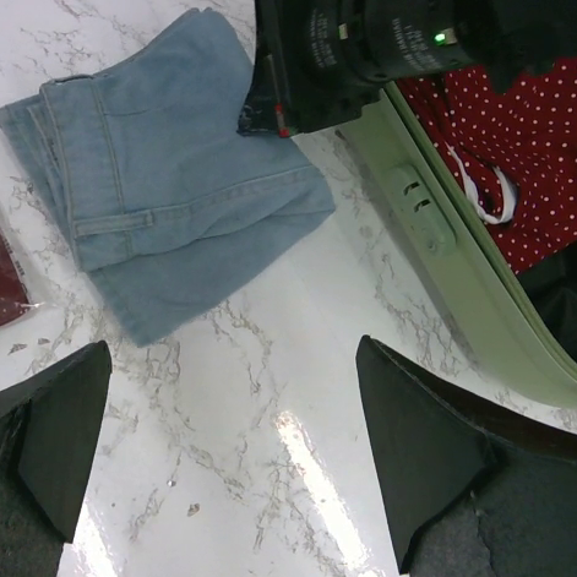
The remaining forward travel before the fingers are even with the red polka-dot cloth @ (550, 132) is 284 mm.
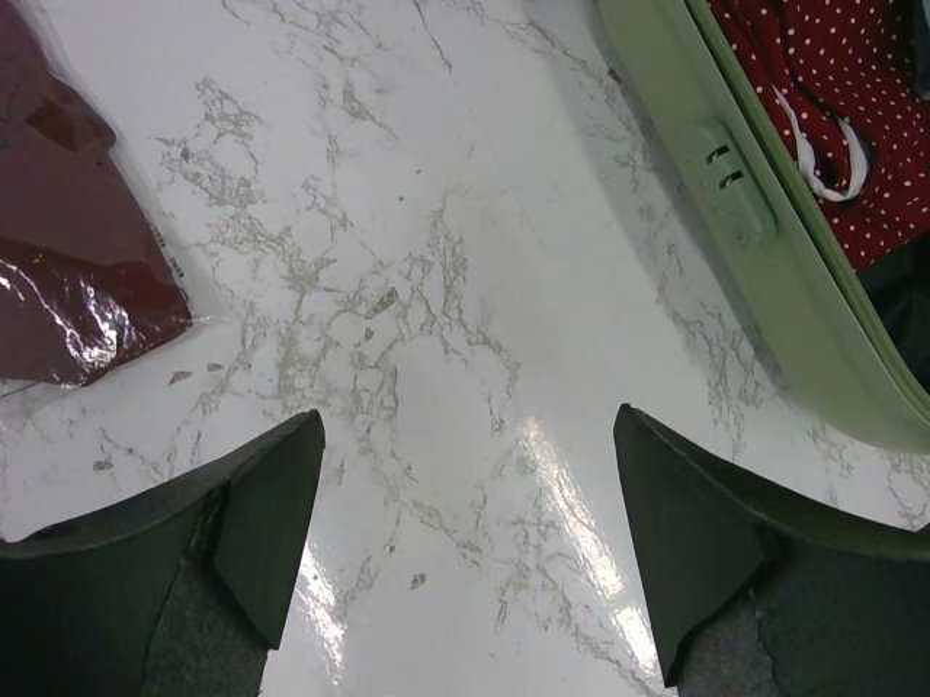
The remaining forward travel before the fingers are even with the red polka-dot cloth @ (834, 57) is 260 mm.
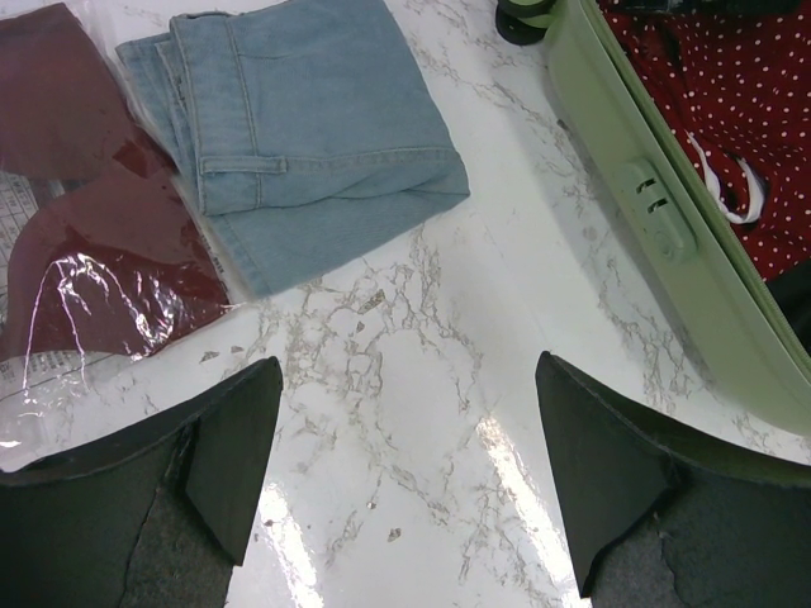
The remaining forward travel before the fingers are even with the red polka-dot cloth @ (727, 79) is 264 mm.
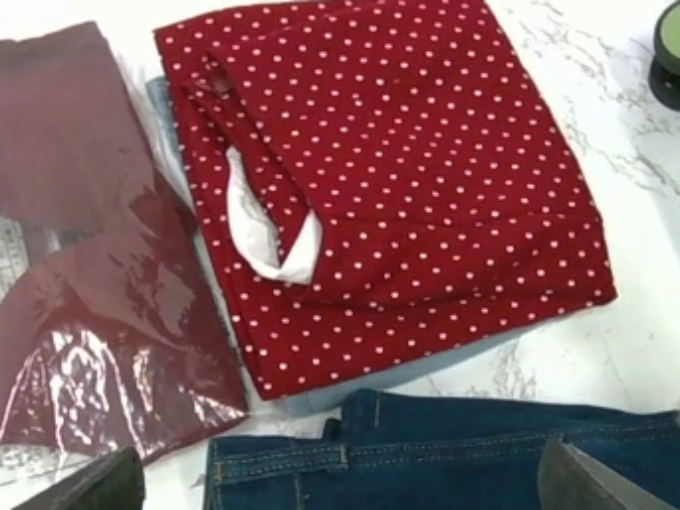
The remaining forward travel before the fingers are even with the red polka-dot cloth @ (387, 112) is 317 mm.
